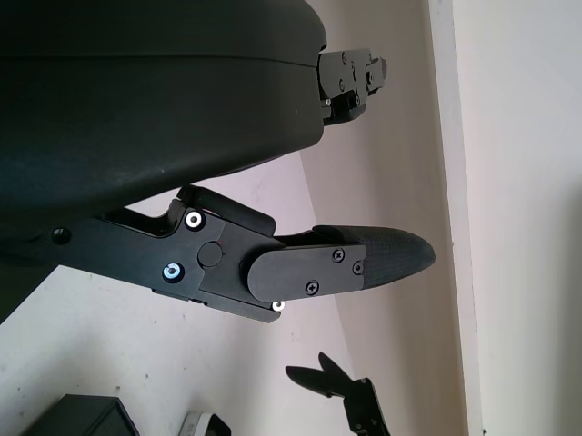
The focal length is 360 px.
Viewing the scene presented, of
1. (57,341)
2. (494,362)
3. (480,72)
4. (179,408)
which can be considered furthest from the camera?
(494,362)

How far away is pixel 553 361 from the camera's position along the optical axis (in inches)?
23.28

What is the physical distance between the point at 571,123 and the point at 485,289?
0.266 m

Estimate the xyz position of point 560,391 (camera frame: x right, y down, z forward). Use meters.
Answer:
(0.469, 0.307, 0.614)

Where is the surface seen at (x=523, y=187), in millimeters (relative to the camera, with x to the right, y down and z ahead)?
(317, -37, 481)

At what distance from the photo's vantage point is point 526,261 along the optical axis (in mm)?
526

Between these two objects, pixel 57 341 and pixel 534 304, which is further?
pixel 534 304

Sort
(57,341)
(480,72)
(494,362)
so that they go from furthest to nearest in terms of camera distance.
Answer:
(494,362), (480,72), (57,341)

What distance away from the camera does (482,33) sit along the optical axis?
1.375 ft

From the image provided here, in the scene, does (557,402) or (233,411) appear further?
(557,402)

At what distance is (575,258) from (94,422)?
0.609m

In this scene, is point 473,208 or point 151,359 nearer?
point 151,359

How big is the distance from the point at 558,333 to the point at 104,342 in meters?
0.658

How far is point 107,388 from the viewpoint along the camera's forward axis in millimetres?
209

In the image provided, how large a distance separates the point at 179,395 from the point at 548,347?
60.6 cm

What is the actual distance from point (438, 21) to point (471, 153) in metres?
0.181

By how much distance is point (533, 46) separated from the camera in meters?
0.413

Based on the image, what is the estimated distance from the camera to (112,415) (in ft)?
0.544

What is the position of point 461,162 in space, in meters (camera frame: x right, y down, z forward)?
(0.210, -0.064, 0.435)

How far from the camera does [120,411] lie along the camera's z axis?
0.170 metres

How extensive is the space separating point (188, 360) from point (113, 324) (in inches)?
3.15

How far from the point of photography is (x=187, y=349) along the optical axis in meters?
0.279

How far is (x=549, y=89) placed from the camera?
0.426 m
